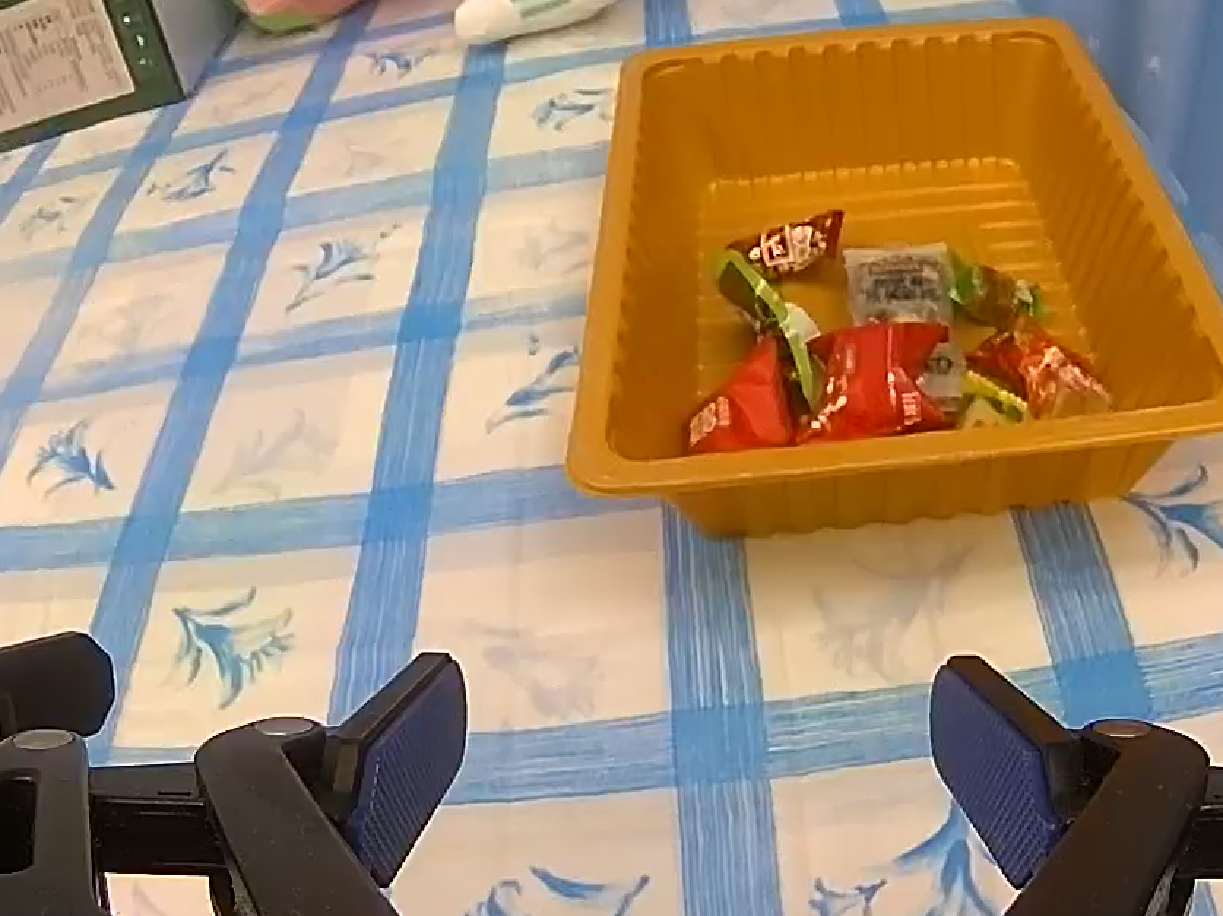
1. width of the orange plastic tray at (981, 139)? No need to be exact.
22 cm
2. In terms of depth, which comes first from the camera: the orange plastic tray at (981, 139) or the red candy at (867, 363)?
the red candy
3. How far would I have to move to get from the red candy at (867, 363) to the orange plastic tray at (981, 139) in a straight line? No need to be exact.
21 cm
